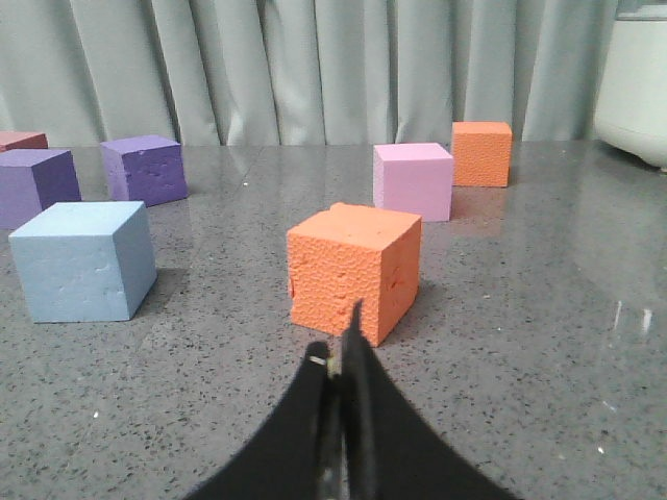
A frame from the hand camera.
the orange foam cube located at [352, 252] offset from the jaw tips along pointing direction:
15.6cm
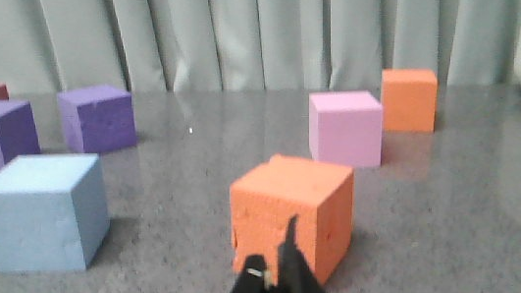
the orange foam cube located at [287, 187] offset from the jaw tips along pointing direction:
17.2cm
